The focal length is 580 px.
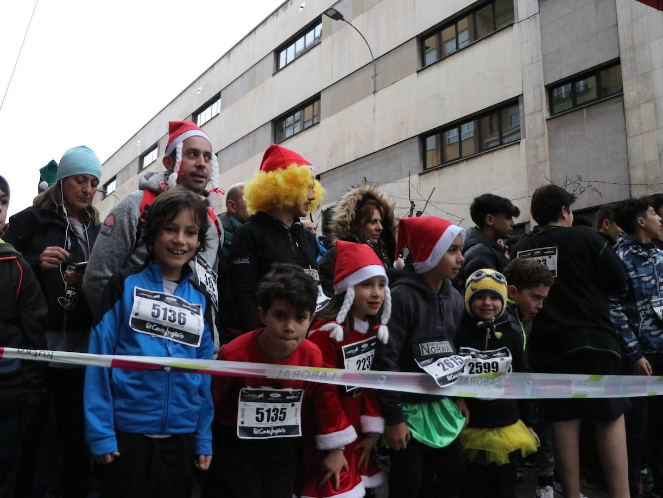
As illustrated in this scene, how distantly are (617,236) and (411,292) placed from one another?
111 inches

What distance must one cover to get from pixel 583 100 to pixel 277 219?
35.3ft

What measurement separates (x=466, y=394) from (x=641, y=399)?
200 centimetres

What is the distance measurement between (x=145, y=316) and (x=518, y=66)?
42.6 feet

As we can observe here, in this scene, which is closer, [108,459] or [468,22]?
[108,459]

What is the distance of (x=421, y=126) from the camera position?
1604 cm

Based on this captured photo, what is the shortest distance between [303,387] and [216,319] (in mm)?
703

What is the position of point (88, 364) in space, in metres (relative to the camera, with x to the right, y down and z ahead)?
(-0.95, 0.45, 2.23)

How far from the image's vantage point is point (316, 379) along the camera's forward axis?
8.57 ft

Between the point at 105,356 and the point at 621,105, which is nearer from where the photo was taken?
the point at 105,356

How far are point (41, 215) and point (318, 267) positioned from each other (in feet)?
5.51

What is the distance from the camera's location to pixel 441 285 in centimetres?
335

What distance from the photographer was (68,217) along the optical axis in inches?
134

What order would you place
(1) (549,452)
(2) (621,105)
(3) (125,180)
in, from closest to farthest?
(1) (549,452) < (2) (621,105) < (3) (125,180)

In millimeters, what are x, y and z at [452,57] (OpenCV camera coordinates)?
(3176, -5047, 15246)

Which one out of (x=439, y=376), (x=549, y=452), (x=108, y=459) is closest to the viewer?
(x=108, y=459)

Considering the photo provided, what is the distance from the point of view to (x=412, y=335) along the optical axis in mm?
3122

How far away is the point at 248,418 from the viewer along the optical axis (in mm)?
2551

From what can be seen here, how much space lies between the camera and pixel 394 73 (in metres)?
17.1

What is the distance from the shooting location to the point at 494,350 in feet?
11.0

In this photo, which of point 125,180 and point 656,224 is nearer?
point 656,224

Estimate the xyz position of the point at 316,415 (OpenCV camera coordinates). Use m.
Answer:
(-0.07, 0.80, 2.76)

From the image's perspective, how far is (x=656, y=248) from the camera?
15.0 ft
